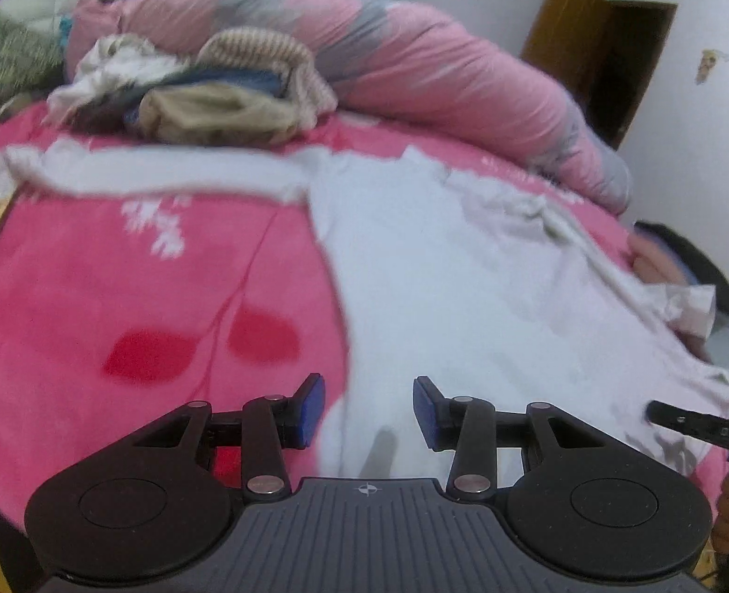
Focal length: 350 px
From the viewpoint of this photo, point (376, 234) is 13.0in away.
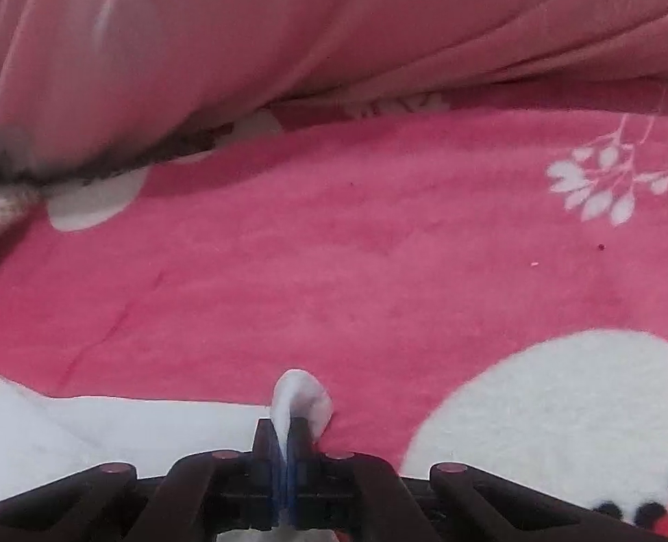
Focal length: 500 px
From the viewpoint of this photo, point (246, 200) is 10.8in away.
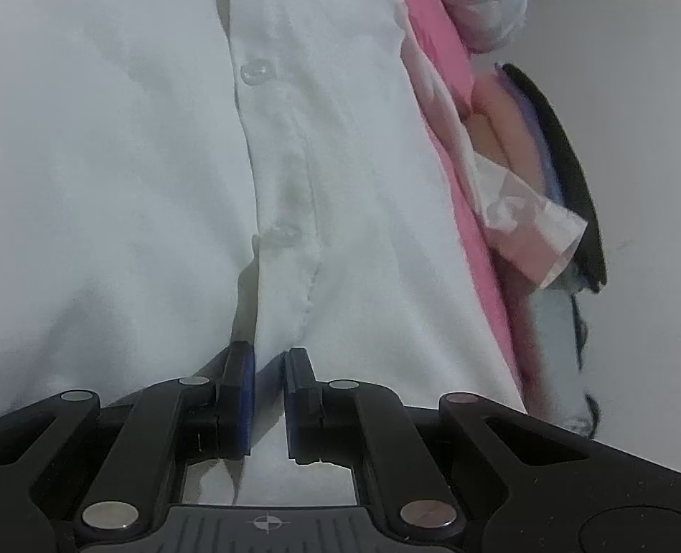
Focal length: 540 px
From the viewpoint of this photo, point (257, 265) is 6.4in away.
